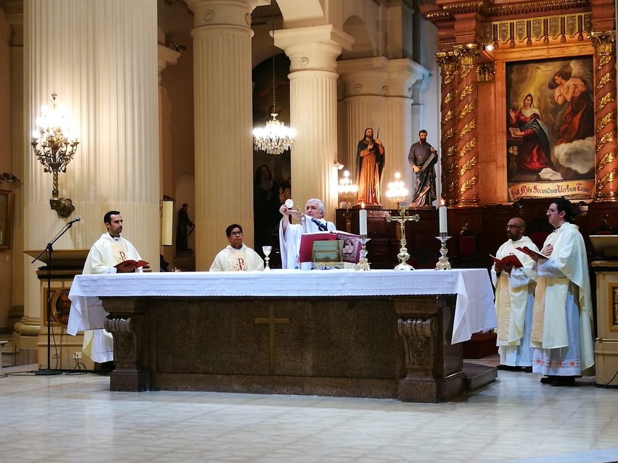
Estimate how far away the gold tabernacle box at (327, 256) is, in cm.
840.6
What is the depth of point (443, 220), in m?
7.961
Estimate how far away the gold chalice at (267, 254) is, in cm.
871.5
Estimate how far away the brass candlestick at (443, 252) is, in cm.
806.2
